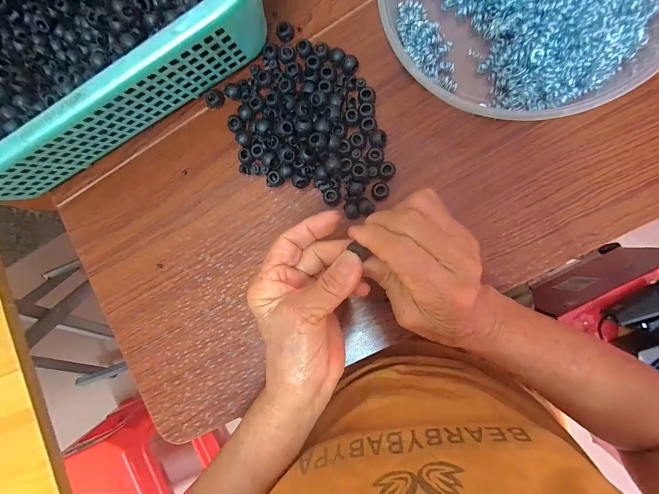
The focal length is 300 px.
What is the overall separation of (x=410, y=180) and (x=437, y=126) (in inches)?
2.05

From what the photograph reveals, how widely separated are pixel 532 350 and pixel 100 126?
389 mm

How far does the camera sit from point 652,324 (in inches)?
14.38

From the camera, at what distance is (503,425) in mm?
222

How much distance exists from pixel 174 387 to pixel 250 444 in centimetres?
13.5

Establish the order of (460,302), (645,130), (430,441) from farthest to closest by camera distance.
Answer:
1. (645,130)
2. (430,441)
3. (460,302)

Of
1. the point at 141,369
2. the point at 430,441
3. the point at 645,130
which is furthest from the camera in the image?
the point at 141,369

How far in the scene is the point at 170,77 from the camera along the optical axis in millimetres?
250

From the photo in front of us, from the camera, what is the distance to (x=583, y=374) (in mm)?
218

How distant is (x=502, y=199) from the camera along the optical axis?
0.857 feet

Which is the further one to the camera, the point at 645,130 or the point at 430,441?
the point at 645,130

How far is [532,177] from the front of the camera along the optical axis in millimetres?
258

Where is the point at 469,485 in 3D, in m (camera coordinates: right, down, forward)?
(0.085, 0.145, 0.185)

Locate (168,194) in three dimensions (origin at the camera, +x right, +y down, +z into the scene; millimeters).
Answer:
(-164, -53, 310)

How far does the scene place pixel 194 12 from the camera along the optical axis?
0.643 ft

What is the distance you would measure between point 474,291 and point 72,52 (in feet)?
1.349

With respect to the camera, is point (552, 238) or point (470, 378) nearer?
point (552, 238)

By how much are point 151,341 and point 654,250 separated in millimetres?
709

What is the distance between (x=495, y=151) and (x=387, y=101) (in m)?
0.105

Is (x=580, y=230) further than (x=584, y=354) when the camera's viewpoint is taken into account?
Yes

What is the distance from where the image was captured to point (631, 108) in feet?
0.807

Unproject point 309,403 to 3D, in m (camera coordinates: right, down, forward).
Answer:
(-0.013, 0.103, 0.201)

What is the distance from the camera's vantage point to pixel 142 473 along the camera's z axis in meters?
0.656
